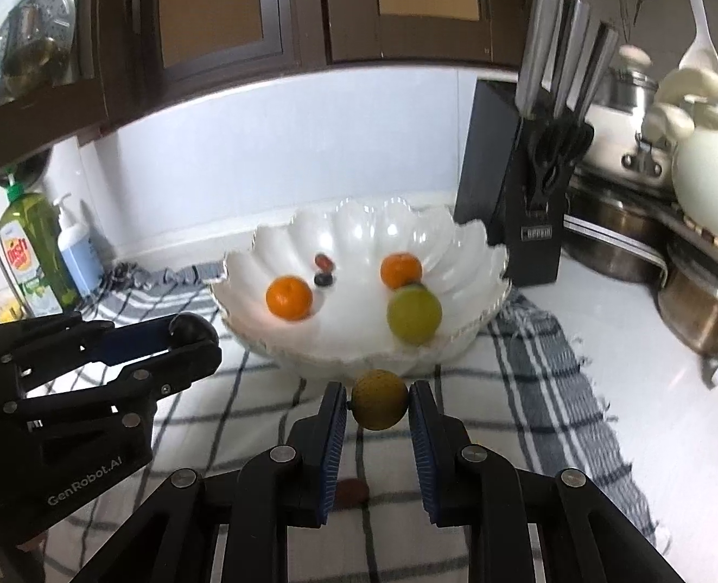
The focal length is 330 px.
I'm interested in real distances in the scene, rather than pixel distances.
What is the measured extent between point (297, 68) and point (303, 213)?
10.15 inches

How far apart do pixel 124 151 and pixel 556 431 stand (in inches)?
24.13

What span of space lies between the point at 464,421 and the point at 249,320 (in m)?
0.21

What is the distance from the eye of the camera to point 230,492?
0.07m

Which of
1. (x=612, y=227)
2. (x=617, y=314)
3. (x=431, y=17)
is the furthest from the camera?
(x=431, y=17)

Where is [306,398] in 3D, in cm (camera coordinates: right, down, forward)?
(-4.3, 8.7, 26.0)

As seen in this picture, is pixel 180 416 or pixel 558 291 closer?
pixel 180 416

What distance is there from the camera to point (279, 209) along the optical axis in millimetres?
470

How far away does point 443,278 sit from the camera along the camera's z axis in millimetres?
354

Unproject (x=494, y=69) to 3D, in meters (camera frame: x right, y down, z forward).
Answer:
(0.214, -0.366, 0.427)

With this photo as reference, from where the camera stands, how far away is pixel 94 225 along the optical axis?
16.87 inches

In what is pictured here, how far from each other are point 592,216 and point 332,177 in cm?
35.5

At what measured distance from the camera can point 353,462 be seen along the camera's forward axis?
210mm

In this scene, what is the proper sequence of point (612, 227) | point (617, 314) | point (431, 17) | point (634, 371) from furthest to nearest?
point (431, 17), point (612, 227), point (617, 314), point (634, 371)

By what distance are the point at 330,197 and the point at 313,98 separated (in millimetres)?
145

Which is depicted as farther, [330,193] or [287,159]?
[330,193]

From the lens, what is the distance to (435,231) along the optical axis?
38.4 centimetres

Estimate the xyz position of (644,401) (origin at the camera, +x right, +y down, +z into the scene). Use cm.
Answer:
(24.9, 9.6, 20.1)

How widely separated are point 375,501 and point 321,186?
40.1 centimetres

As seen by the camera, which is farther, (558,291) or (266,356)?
(558,291)

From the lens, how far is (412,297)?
0.27 meters

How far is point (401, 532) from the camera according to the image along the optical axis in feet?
0.54

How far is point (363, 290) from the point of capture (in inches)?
14.49
